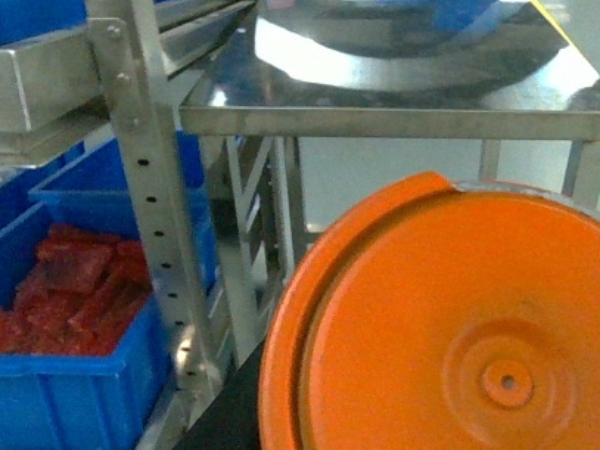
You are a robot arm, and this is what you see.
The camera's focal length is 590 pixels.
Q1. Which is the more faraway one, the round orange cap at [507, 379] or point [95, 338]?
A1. Point [95, 338] is farther.

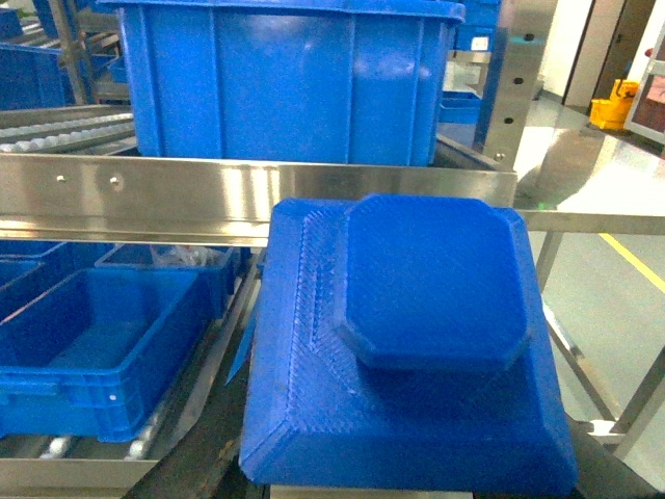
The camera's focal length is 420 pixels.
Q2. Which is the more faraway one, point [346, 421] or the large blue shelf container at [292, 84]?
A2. The large blue shelf container at [292, 84] is farther.

